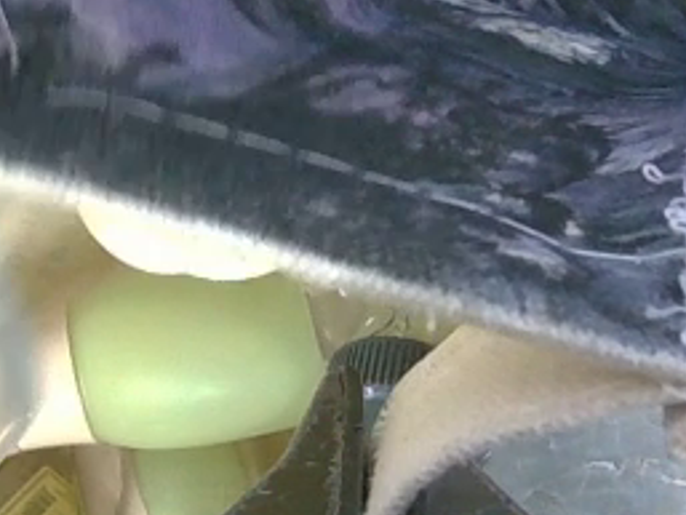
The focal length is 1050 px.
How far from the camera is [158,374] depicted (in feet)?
1.04

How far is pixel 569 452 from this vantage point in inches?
16.36

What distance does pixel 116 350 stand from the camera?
319 mm

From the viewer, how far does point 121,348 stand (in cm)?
31.9
